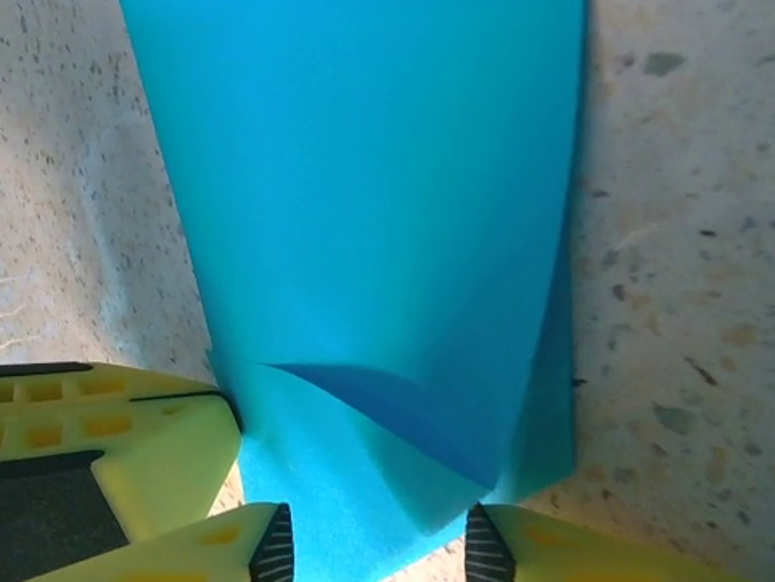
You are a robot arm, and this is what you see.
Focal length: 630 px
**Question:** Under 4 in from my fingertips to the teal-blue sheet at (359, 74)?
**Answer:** yes

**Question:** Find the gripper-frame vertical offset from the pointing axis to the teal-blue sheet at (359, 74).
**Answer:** 2.4 in up

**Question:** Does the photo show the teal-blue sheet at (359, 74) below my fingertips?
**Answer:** no

